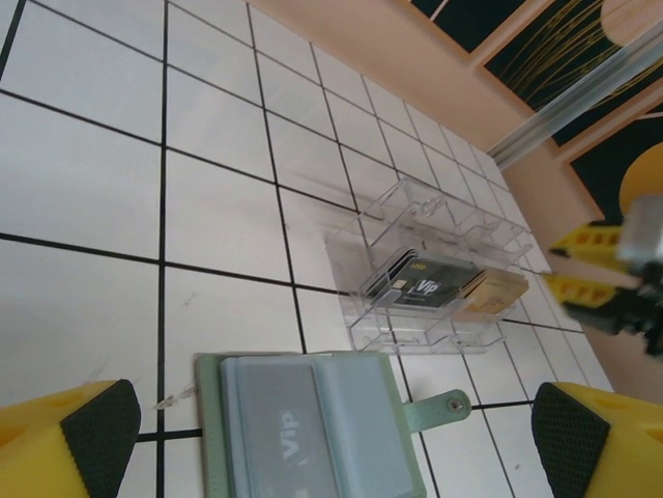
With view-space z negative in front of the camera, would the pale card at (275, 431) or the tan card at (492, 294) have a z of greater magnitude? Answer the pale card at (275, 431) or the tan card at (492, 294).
the tan card

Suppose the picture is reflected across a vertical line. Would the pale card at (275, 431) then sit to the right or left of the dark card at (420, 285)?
right

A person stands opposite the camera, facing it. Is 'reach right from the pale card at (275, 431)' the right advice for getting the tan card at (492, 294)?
no

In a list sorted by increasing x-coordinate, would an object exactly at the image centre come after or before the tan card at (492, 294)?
before

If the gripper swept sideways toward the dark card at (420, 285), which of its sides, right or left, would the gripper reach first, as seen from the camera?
left

